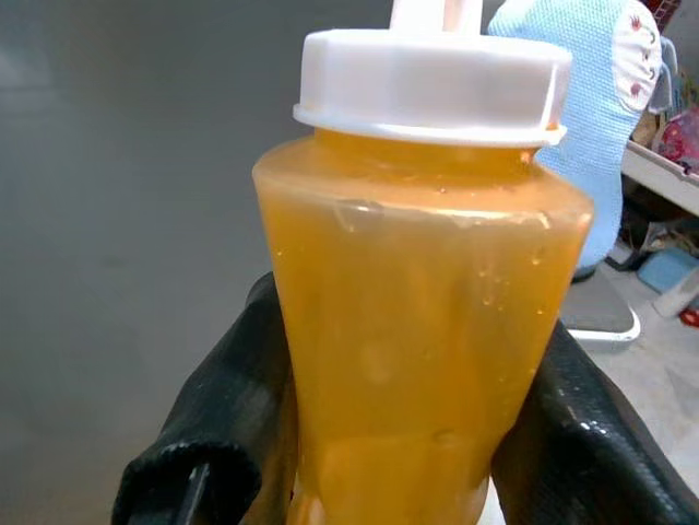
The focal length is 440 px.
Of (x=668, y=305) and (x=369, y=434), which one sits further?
(x=668, y=305)

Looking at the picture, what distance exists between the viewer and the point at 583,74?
0.661 meters

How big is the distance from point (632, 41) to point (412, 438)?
2.689 ft

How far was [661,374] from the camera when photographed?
1.157 m

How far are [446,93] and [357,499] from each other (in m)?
0.063

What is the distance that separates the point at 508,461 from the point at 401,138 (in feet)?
0.157

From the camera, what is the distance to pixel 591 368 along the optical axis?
61 millimetres

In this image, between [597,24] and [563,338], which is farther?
[597,24]

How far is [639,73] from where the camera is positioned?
0.678 m

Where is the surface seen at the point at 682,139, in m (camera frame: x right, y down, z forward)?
(0.944, -0.334, 1.230)

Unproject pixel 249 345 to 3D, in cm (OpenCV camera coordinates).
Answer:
(-1.4, 1.2, 6.2)

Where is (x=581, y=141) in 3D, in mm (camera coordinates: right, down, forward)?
(364, -181, 679)

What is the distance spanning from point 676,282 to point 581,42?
3.370 ft

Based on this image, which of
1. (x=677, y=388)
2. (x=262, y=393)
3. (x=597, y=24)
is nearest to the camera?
(x=262, y=393)

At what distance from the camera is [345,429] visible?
0.064m

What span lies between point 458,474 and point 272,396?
0.031 meters

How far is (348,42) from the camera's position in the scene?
0.055m

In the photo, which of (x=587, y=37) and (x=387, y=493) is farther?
(x=587, y=37)

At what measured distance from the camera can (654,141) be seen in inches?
51.13

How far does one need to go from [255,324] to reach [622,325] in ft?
2.447

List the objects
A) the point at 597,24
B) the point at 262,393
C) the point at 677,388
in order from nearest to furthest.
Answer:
1. the point at 262,393
2. the point at 597,24
3. the point at 677,388

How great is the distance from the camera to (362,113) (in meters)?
0.057

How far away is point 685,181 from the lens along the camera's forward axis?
120.1cm
